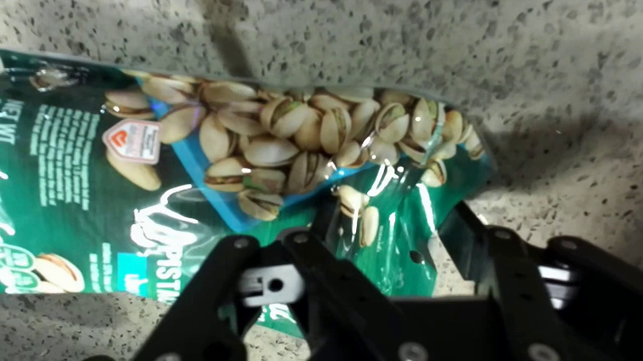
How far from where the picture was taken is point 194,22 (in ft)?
0.507

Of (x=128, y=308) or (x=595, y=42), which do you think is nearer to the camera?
(x=595, y=42)

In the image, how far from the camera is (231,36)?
155mm

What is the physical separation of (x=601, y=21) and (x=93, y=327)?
0.995 feet

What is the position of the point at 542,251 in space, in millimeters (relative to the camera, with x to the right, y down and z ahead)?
(72, 23, 122)

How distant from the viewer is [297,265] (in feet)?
0.370

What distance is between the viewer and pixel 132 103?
0.419 ft

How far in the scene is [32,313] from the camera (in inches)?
9.14

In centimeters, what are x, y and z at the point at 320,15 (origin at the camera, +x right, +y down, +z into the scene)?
(-0.1, -6.7, 14.8)

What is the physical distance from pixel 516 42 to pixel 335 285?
0.389 ft

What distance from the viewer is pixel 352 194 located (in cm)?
14.2

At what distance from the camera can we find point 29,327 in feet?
0.778

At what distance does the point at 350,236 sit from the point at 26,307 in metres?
0.222

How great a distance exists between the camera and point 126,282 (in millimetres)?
143

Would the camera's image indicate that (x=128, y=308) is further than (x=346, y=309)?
Yes

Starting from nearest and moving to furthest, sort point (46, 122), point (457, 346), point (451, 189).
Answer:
point (457, 346), point (46, 122), point (451, 189)

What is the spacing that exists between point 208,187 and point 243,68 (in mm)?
58

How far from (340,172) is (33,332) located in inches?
9.46

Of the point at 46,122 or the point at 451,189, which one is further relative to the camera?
the point at 451,189

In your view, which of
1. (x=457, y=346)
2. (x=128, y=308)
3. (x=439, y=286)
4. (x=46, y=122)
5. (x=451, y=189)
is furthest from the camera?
(x=128, y=308)

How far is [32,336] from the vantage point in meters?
0.240

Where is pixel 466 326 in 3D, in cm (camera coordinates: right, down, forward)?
(3.4, 3.4, 8.7)

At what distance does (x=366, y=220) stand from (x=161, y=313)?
0.488 feet
